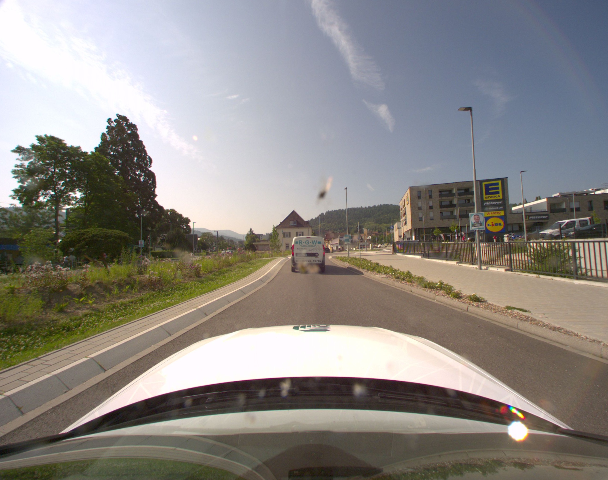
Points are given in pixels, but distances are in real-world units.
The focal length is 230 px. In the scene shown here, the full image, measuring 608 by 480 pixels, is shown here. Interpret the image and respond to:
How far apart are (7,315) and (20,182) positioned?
3855cm

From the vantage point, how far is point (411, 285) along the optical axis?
24.1ft

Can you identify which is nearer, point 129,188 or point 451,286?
point 451,286

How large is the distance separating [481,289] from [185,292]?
898 cm

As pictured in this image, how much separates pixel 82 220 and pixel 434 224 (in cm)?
7501

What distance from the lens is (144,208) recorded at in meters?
44.0

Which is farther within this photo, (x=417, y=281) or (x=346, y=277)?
(x=346, y=277)

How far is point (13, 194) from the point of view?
2750 cm

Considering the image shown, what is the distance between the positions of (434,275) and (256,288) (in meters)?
7.43

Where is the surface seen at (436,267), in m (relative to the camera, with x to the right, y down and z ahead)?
(6.99, 1.55, 12.36)

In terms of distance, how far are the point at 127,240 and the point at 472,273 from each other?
1524 cm

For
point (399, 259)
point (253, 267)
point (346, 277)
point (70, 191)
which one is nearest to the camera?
point (346, 277)

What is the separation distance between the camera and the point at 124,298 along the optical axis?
19.9ft

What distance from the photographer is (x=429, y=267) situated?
12.6 metres

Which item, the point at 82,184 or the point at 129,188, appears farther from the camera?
the point at 129,188

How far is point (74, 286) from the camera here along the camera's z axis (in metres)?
6.00

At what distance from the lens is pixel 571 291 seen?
6.08 m

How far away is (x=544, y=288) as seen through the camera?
6.50 m

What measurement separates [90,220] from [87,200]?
120 inches

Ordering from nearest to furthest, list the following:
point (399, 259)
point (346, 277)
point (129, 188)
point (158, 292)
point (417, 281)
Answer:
point (158, 292) → point (417, 281) → point (346, 277) → point (399, 259) → point (129, 188)

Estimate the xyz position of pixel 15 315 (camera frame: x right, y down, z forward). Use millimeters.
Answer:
(-5567, 1442, 4319)

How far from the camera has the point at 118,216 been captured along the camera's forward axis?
3632cm

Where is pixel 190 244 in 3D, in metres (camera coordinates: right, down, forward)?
(-31.93, 1.65, 61.88)
